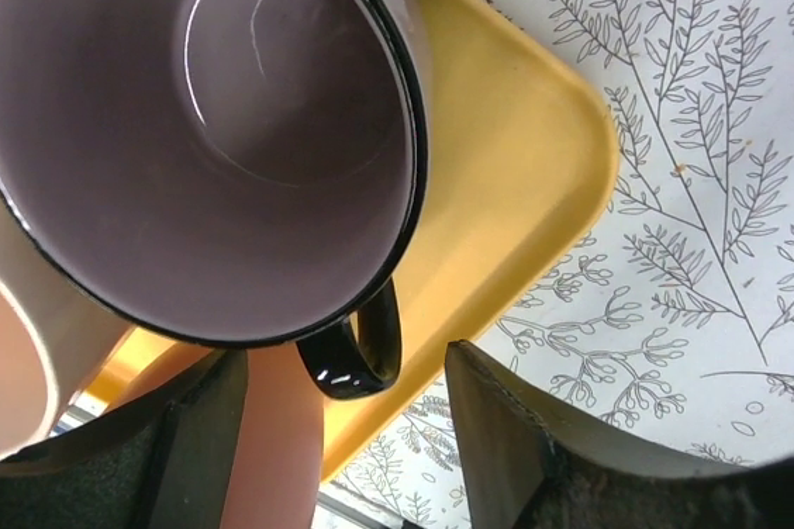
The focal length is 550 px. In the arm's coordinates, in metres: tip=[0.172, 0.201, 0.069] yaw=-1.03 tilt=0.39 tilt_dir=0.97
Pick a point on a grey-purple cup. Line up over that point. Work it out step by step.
Grey-purple cup: at (194, 118)
Going straight down, the gripper lands at: (345, 348)
Error right in the image ≈ -0.058 m
Error up in the image ≈ 0.048 m
Image right, in the arm's axes = (cos(yaw), sin(yaw)) = (cos(-1.03), sin(-1.03)) = (0.515, -0.857)
Image up, in the arm's axes = (-sin(yaw), cos(yaw)) = (0.857, 0.515)
Move = error right × image right + error up × image up = -0.058 × (0.515, -0.857) + 0.048 × (0.857, 0.515) = (0.011, 0.074) m
New position = tip + move = (0.172, 0.201) + (0.011, 0.074) = (0.183, 0.275) m
Distance to move = √(0.011² + 0.074²) = 0.075 m
Lined up before the move (within 0.02 m)? 0.075 ≥ 0.02, so no
